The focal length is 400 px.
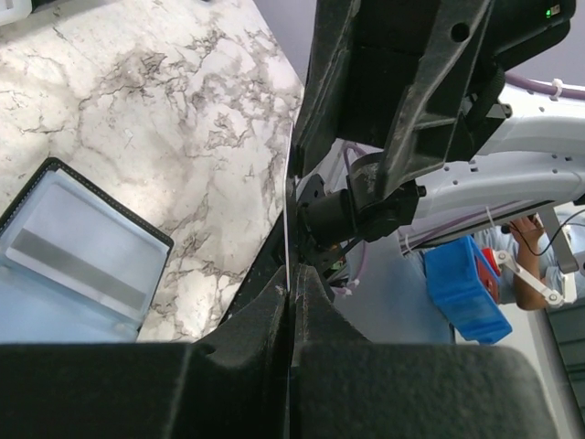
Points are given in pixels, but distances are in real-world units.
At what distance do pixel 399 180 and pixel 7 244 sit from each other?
208 millimetres

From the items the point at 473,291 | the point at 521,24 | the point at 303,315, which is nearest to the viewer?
the point at 303,315

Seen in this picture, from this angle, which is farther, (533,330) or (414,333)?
(533,330)

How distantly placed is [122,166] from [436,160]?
235mm

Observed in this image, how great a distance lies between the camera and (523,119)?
12.72 inches

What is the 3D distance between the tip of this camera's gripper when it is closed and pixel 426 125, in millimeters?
93

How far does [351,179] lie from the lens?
1.512 feet

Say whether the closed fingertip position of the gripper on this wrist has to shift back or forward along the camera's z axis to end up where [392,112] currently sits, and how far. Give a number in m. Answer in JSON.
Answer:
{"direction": "forward", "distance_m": 0.061}

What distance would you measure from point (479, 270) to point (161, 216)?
76.3 cm

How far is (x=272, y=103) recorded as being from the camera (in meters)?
0.563

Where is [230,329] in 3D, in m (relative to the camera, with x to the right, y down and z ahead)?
(-0.013, 0.024, 0.086)

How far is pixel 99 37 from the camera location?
33.9 centimetres

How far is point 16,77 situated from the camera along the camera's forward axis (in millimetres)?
269

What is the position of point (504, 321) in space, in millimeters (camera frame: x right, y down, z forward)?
(465, 223, 838)

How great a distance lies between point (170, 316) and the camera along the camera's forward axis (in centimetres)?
30.1

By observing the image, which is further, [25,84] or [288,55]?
[288,55]

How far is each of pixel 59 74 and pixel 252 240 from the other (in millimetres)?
216

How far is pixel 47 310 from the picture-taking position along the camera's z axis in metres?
0.224

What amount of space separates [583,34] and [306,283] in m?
0.657

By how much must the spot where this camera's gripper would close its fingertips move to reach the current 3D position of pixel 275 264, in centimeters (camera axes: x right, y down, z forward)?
(-1.9, 2.9, 28.9)

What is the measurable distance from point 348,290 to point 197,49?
35.0cm

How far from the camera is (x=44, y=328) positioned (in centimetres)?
21.9

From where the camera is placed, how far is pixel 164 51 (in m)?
0.405

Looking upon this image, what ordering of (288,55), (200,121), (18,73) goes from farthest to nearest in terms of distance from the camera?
(288,55) > (200,121) > (18,73)

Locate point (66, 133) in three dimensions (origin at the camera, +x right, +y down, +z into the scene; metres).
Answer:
(-0.157, -0.059, 0.284)

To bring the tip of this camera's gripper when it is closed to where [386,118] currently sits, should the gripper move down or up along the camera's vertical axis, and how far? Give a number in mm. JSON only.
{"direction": "up", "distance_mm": 75}

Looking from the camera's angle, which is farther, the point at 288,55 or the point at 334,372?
the point at 288,55
